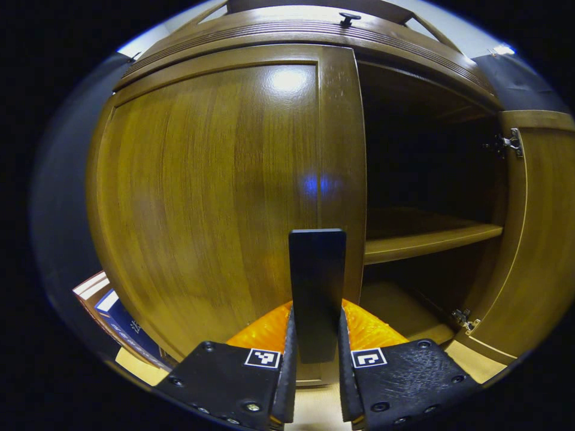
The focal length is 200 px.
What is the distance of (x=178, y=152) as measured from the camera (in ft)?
0.39

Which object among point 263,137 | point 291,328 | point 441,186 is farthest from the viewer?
point 441,186

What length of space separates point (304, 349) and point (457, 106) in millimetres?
389

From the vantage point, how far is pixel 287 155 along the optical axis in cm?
12.1

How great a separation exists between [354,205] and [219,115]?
0.402 ft

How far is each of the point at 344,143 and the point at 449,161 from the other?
0.31m

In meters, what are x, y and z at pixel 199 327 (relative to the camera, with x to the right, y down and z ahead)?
(-0.098, 0.128, 0.153)

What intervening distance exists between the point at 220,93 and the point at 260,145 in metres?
0.06

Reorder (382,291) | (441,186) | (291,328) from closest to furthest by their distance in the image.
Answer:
(291,328)
(441,186)
(382,291)

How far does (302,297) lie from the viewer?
10.8cm

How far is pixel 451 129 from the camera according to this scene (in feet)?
0.74

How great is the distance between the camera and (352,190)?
12.5 centimetres

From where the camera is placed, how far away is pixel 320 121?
11.6 centimetres

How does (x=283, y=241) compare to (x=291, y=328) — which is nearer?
(x=291, y=328)

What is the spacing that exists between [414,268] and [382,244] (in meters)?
0.39

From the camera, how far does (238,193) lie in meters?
0.13

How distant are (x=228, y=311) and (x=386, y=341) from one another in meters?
0.13

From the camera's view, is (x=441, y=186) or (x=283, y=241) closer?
(x=283, y=241)

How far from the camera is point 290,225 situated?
13.1 centimetres

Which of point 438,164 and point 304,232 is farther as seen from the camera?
point 438,164

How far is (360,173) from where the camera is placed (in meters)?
0.12

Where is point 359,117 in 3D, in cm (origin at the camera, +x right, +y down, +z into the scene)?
(4.8, -8.1, 11.4)

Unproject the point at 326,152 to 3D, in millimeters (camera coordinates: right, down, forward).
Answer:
(25, -48, 120)
